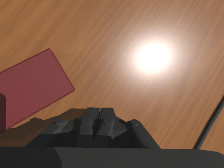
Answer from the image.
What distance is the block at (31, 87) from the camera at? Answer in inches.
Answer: 3.7 in
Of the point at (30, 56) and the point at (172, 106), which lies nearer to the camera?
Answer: the point at (30, 56)
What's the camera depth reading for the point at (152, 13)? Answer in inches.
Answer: 5.3 in
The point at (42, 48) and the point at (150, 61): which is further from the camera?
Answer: the point at (150, 61)
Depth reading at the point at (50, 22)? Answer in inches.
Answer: 4.5 in
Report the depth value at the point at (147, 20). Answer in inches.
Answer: 5.2 in
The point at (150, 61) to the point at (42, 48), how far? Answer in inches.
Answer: 3.6 in
